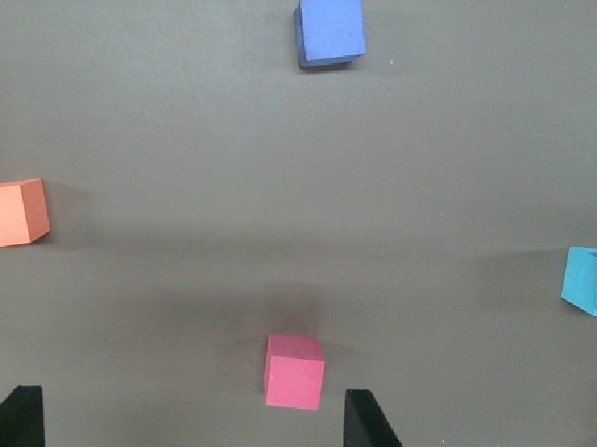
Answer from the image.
What planar move lines the claw up with the orange cube at pixel (8, 214), no forward motion?
Shift it 218 millimeters left and 23 millimeters up.
Compute the up-down displacement of the sky-blue block at pixel (327, 20) from the gripper's pointing axis in the end effector's frame.
Nudge it 213 millimeters up.
left/right distance from the fingertips to the sky-blue block at pixel (327, 20)
Just about 105 millimeters right.
Estimate the straight-line distance from the gripper tips to the pink cube at pixel (295, 356).
409 millimeters.
Is the gripper going to be short of the orange cube at pixel (8, 214) even after moving 300 millimeters in the direction it points?
Yes.
How far in front of the end effector tip, along its axis, is the sky-blue block at pixel (327, 20)?
The sky-blue block at pixel (327, 20): 346 millimeters.
